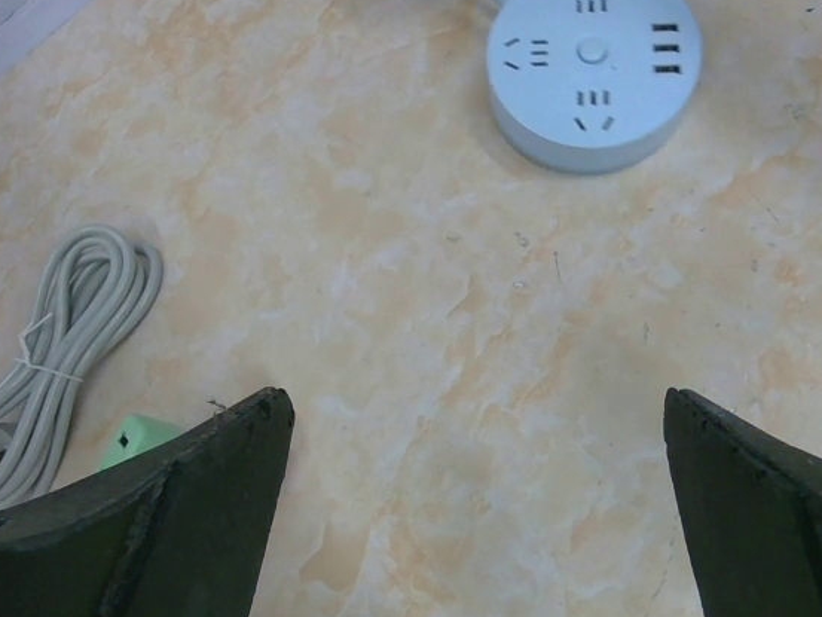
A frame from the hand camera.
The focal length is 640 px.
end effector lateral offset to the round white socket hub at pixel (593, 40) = right 6.1 centimetres
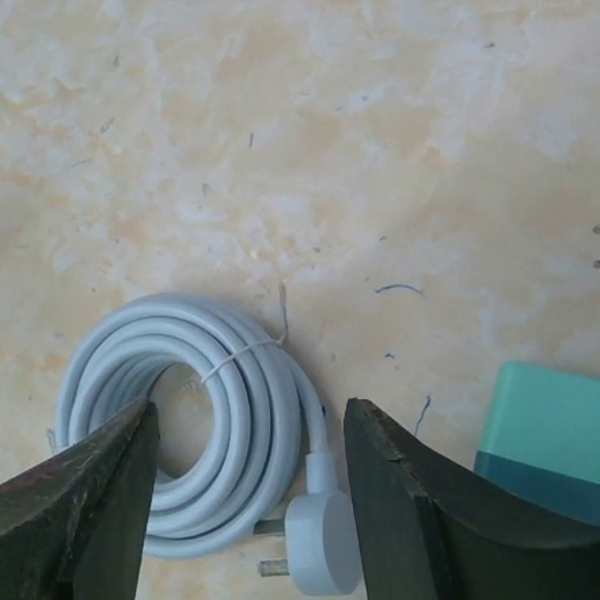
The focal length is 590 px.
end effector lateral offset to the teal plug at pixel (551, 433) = right 9.2 centimetres
